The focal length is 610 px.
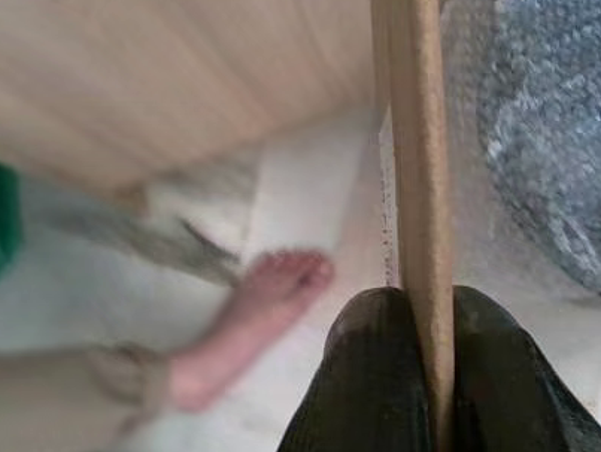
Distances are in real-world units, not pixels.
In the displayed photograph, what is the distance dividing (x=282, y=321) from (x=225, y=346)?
6.7 centimetres

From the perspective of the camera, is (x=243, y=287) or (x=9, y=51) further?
(x=243, y=287)

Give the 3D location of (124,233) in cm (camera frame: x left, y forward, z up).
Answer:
(21.8, 78.6, -1.1)

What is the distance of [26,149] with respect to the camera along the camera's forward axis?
0.554 m

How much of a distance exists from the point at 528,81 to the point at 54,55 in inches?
12.68

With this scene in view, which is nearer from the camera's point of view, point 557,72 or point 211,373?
point 557,72

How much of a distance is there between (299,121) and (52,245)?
1.304ft

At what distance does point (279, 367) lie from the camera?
68.5 centimetres

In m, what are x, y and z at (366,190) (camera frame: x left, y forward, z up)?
(-0.076, 0.699, 0.041)

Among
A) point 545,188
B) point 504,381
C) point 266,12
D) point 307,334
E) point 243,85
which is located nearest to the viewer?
point 504,381

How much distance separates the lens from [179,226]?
759 millimetres

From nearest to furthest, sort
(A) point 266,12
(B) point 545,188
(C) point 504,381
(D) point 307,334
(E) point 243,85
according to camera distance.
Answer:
(C) point 504,381 < (B) point 545,188 < (A) point 266,12 < (E) point 243,85 < (D) point 307,334

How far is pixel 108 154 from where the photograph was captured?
60.2 centimetres

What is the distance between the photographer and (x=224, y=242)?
736 mm

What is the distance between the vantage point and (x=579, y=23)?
396 mm

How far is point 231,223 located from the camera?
0.738 m

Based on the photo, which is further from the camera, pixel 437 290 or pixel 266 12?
pixel 266 12

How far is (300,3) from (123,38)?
4.97 inches

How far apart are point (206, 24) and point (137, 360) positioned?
0.314 metres

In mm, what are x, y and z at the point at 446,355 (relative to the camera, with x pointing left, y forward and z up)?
(-17, 67, -15)

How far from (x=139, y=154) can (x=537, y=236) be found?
1.336 feet

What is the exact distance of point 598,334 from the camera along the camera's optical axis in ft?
1.927

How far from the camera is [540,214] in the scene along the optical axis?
1.186ft
